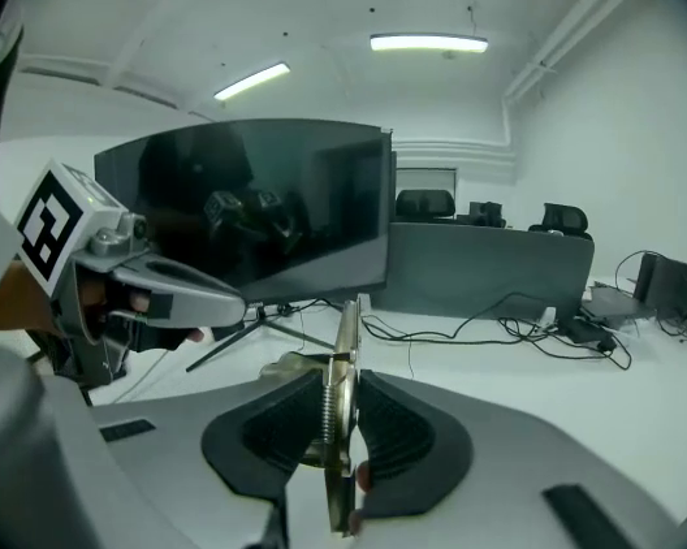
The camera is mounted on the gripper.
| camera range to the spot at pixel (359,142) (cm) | 35 |
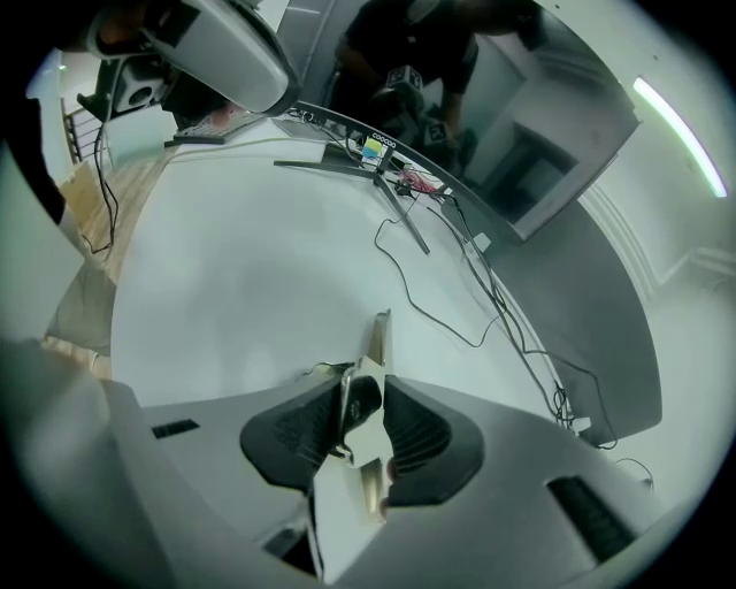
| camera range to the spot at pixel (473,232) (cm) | 37 |
